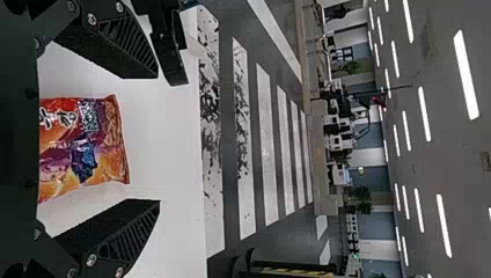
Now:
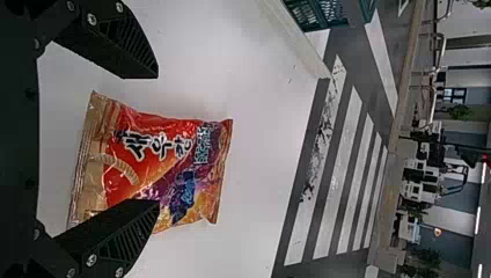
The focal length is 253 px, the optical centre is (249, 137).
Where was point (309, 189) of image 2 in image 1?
[243, 165]
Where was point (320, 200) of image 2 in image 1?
[256, 173]
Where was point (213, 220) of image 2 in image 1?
[127, 180]
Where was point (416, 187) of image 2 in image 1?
[336, 138]
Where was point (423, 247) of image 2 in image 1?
[355, 186]
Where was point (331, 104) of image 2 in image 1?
[241, 84]
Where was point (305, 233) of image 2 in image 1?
[251, 205]
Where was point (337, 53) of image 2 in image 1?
[233, 36]
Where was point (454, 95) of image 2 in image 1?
[344, 54]
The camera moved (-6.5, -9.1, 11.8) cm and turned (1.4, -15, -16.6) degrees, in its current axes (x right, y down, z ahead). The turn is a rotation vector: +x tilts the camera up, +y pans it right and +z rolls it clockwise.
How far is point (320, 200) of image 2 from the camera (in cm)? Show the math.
Match in image 1: (256, 173)
Lens distortion: small
Without the rotation = (256, 173) rotated by (-1.4, 15, 16.6) degrees = (311, 191)
Shift in x = 311 - 320 = -9 px, too small to triangulate
Depth: about 289.8 cm
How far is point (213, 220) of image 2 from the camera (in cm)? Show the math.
Match in image 1: (127, 180)
Lens distortion: small
Without the rotation = (127, 180) rotated by (-1.4, 15, 16.6) degrees = (193, 158)
Shift in y = 158 - 220 = -62 px
Pixels from centre = 158 - 137 = 21 px
Depth = (focal length * move down - pixels from centre * move ahead) / shift = (253 * (-9.1) - 21 * 11.8) / (-62) = (-2302.3 - 247.8) / (-62) = -2550.1 / (-62) = 41.1 cm
